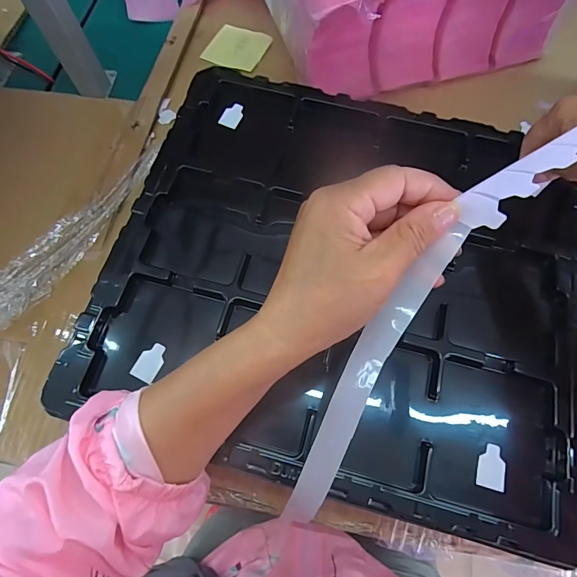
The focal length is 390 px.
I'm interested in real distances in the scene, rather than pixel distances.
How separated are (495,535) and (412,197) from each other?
21.7 cm

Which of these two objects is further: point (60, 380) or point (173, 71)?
point (173, 71)

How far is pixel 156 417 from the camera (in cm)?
20.3

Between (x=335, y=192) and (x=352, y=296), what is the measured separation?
0.161 feet

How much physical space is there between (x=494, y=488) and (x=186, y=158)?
35.1cm

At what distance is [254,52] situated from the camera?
51.5 centimetres

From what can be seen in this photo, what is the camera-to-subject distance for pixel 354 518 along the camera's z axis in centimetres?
31.5

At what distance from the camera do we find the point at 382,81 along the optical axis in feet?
1.560

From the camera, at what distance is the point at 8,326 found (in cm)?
36.6

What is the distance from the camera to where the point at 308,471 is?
0.803ft

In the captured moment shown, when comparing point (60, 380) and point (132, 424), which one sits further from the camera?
point (60, 380)

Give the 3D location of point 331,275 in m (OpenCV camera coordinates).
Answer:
(0.020, -0.006, 0.176)

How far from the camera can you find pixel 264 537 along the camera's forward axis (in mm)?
406

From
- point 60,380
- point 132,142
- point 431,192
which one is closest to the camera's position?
point 431,192

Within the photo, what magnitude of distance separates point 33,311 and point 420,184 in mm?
368

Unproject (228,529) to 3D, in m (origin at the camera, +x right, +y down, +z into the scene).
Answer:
(-0.069, 0.277, 0.443)

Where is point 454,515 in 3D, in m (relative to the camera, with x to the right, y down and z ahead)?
(0.106, 0.145, 0.246)

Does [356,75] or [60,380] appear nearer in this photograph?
[60,380]

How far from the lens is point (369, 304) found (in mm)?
182

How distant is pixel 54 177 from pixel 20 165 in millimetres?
47

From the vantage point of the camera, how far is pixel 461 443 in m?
0.269

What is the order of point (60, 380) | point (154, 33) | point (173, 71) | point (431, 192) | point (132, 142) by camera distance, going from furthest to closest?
point (154, 33) → point (173, 71) → point (132, 142) → point (60, 380) → point (431, 192)

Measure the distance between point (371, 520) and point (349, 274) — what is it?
24.3cm
